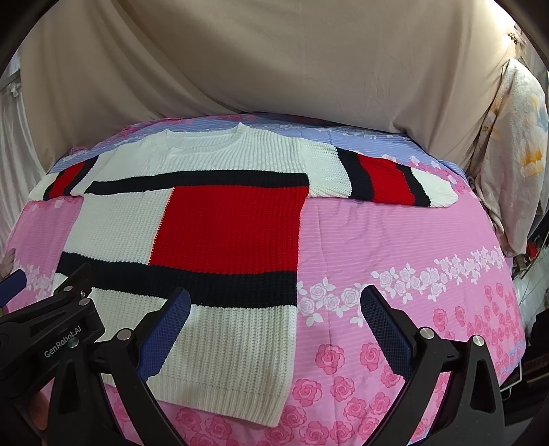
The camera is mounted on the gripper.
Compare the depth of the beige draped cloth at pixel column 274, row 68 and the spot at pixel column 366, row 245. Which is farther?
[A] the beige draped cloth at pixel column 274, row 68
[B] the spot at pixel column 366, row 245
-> [A]
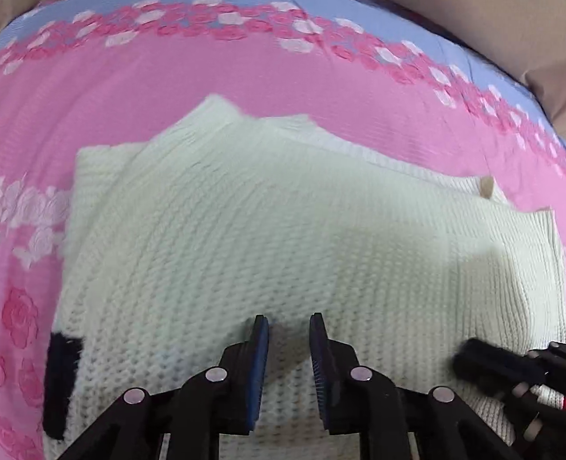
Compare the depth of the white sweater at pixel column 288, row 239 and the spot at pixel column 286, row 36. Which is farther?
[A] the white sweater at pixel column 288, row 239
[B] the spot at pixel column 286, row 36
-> [B]
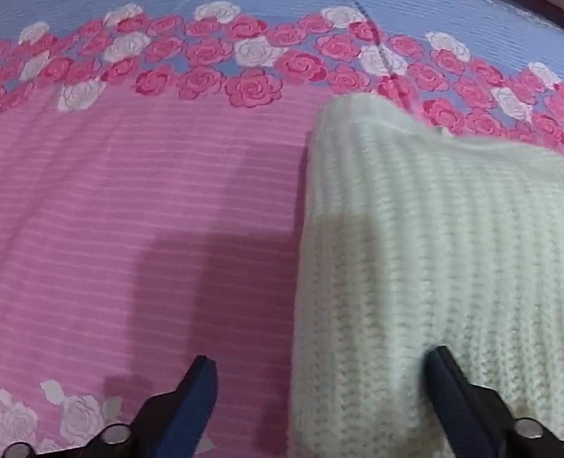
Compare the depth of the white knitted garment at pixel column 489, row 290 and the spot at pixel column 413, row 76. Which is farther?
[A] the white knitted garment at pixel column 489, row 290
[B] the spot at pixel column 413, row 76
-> [B]
